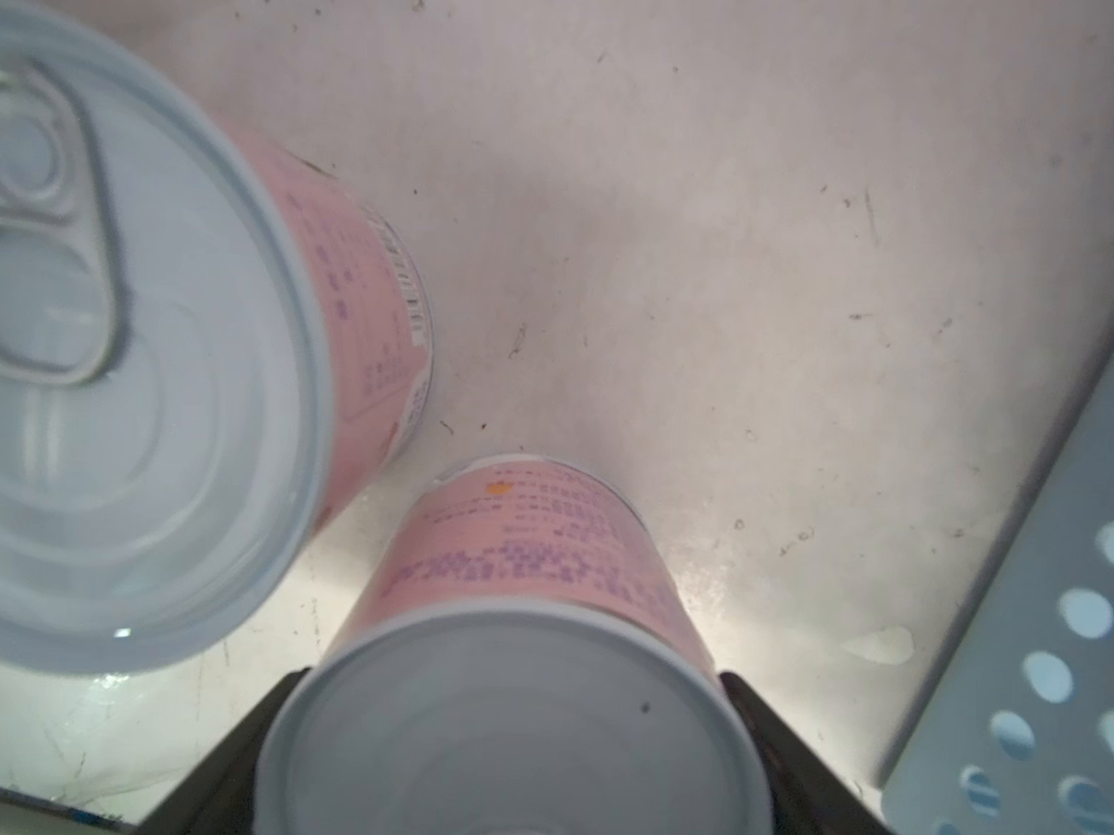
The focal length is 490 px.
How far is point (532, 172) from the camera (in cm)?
10.6
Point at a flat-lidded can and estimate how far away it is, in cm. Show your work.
Position in the image: (136, 334)
Edge pixels: (134, 57), (134, 668)
Size in the image = 668 - 57 = 611 px
Real size ≈ 7.0 cm
Depth = focal length * real size / size in the image = 490 * 7.0 / 611 = 5.6 cm
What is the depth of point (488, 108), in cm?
10.3
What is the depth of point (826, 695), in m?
0.13
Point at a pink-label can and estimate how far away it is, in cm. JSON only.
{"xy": [521, 527], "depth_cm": 8.5}
